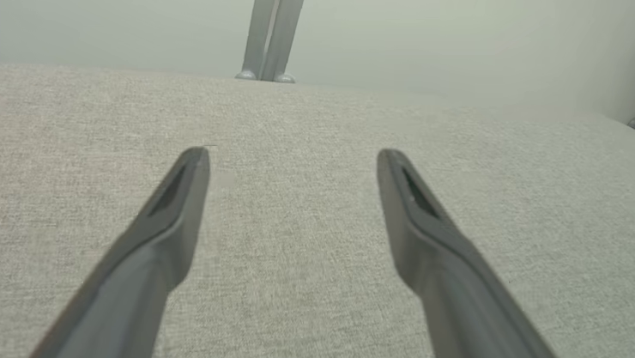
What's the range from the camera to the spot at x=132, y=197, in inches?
approximately 9.0 inches
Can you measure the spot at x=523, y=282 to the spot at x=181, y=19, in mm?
approximately 575 millimetres
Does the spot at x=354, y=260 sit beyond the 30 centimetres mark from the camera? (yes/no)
no
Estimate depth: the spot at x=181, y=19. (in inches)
approximately 24.3 inches
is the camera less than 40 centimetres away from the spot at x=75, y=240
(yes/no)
yes
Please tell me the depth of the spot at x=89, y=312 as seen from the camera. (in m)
approximately 0.062 metres
